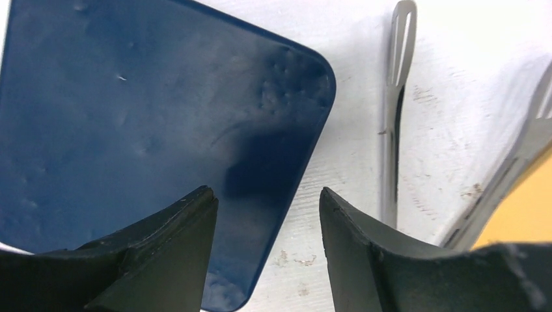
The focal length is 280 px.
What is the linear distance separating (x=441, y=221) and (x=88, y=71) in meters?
0.284

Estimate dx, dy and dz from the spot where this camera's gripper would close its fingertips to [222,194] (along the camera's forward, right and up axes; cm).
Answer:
(1.7, -2.6, -0.4)

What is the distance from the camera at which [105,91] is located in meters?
0.161

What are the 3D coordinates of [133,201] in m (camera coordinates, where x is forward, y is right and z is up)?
(0.173, -0.087, -0.026)

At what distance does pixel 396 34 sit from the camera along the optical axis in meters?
0.209

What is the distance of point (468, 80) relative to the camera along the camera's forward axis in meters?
0.215

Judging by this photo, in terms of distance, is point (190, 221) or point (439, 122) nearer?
point (190, 221)

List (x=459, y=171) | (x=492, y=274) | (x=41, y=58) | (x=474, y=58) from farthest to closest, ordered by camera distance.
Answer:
(x=459, y=171)
(x=474, y=58)
(x=41, y=58)
(x=492, y=274)

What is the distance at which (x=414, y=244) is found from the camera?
0.074 m

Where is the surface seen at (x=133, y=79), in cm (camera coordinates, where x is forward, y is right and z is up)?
(15.9, -8.0, 4.6)

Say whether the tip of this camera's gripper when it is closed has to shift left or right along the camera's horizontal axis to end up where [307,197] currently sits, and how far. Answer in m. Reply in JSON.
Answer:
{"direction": "right", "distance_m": 0.033}

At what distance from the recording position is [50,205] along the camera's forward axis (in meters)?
0.177

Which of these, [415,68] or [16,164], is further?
[415,68]

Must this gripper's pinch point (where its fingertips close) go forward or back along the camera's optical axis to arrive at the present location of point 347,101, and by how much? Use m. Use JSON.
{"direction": "forward", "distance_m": 0.071}

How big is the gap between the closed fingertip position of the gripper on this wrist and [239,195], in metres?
0.022

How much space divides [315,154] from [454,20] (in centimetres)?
14.2

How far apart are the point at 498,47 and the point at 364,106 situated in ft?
0.351

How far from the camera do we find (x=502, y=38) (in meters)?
0.208

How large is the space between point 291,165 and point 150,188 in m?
0.087

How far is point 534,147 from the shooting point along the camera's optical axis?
0.739 feet

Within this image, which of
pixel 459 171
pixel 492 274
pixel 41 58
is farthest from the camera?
pixel 459 171

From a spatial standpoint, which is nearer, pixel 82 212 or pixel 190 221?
pixel 190 221

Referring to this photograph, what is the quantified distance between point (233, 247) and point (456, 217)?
197 millimetres

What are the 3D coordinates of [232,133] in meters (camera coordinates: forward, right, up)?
(0.162, -0.024, 0.015)

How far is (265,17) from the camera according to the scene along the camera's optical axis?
0.683ft

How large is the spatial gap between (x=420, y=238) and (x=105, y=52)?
274 millimetres

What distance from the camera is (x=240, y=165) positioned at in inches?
6.46
